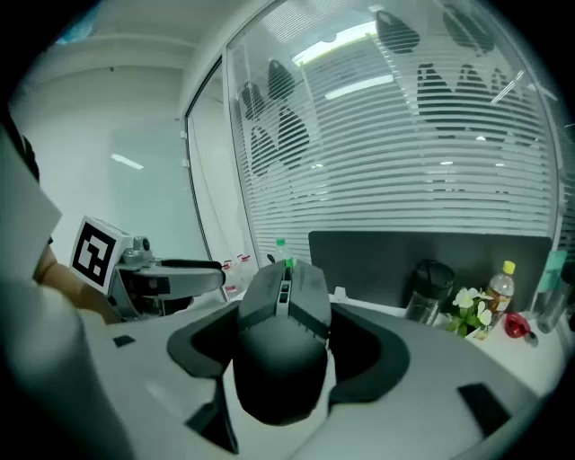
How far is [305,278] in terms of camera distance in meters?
0.111

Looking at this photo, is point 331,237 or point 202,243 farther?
point 202,243

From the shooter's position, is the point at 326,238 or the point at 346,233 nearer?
the point at 346,233

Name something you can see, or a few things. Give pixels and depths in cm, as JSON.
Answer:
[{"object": "mouse", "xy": [283, 347], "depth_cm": 7.3}]

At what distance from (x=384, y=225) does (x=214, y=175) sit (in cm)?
183.3

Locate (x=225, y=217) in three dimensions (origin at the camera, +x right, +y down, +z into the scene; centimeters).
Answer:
(-82.4, -23.2, 170.6)

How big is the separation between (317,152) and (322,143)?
3.5cm

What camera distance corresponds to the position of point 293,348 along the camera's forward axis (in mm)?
73

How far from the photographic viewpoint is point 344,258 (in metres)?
0.384

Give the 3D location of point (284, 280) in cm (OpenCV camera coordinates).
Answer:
(-0.3, 3.8, 11.0)

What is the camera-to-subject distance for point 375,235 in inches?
12.28

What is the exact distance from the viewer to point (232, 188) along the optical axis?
173.2 centimetres

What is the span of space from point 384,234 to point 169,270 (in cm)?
41.1

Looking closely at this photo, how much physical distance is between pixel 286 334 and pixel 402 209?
0.411 metres

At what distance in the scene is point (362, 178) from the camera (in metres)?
0.354

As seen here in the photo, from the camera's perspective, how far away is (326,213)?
448mm

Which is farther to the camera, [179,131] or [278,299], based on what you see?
[179,131]

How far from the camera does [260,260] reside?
2.410 feet
